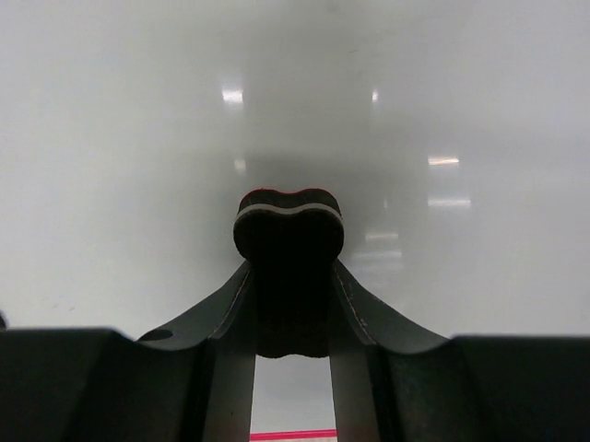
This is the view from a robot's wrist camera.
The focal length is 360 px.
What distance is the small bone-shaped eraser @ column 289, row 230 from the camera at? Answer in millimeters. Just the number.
125
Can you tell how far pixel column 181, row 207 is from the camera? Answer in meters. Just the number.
0.155
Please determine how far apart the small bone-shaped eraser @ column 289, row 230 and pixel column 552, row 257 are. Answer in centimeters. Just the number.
10.1
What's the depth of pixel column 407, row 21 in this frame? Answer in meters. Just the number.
0.111
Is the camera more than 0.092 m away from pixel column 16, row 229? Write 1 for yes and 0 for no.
1
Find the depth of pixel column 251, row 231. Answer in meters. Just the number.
0.126
